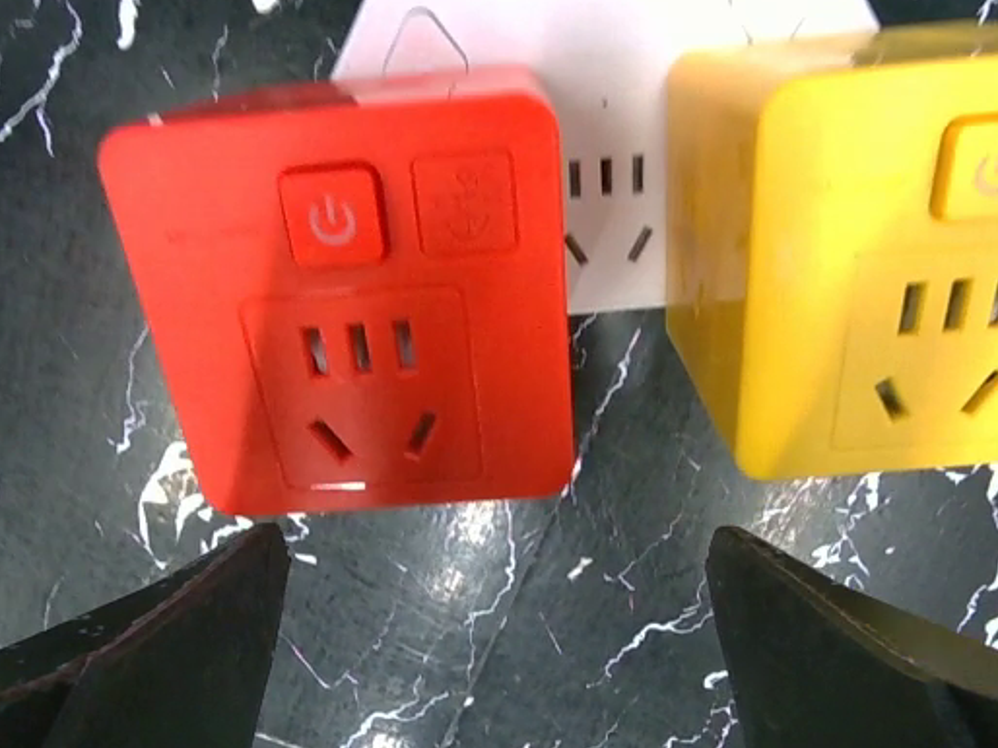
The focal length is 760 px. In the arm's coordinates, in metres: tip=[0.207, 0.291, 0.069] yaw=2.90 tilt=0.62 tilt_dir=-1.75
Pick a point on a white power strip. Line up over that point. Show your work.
White power strip: at (616, 30)
Where the gripper would land: (508, 461)
Offset right in the image ≈ 0.023 m
Offset up in the image ≈ 0.095 m
Image right, in the arm's axes = (cos(yaw), sin(yaw)) = (cos(2.90), sin(2.90)) = (-0.971, 0.239)
Image up, in the arm's axes = (-sin(yaw), cos(yaw)) = (-0.239, -0.971)
Move = offset right × image right + offset up × image up = 0.023 × (-0.971, 0.239) + 0.095 × (-0.239, -0.971) = (-0.045, -0.087) m
Goal = tip + move = (0.207, 0.291) + (-0.045, -0.087) = (0.162, 0.204) m
Distance to move = √((-0.045)² + (-0.087)²) = 0.098 m
Already lined up (within 0.02 m)? 0.098 ≥ 0.02, so no
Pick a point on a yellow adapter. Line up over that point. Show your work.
Yellow adapter: at (886, 243)
Where the gripper would land: (508, 461)
Offset right in the image ≈ 0.054 m
Offset up in the image ≈ 0.057 m
Image right, in the arm's axes = (cos(yaw), sin(yaw)) = (cos(2.90), sin(2.90)) = (-0.971, 0.239)
Image up, in the arm's axes = (-sin(yaw), cos(yaw)) = (-0.239, -0.971)
Move = offset right × image right + offset up × image up = 0.054 × (-0.971, 0.239) + 0.057 × (-0.239, -0.971) = (-0.066, -0.042) m
Goal = tip + move = (0.207, 0.291) + (-0.066, -0.042) = (0.141, 0.249) m
Distance to move = √((-0.066)² + (-0.042)²) = 0.078 m
Already lined up (within 0.02 m)? 0.078 ≥ 0.02, so no
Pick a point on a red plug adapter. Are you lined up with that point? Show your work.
Red plug adapter: at (342, 292)
Where the gripper would land: (508, 461)
Offset right in the image ≈ -0.019 m
Offset up in the image ≈ 0.050 m
Image right, in the arm's axes = (cos(yaw), sin(yaw)) = (cos(2.90), sin(2.90)) = (-0.971, 0.239)
Image up, in the arm's axes = (-sin(yaw), cos(yaw)) = (-0.239, -0.971)
Move = offset right × image right + offset up × image up = -0.019 × (-0.971, 0.239) + 0.050 × (-0.239, -0.971) = (0.006, -0.053) m
Goal = tip + move = (0.207, 0.291) + (0.006, -0.053) = (0.213, 0.238) m
Distance to move = √(0.006² + (-0.053)²) = 0.053 m
Lined up (within 0.02 m)? 0.053 ≥ 0.02, so no
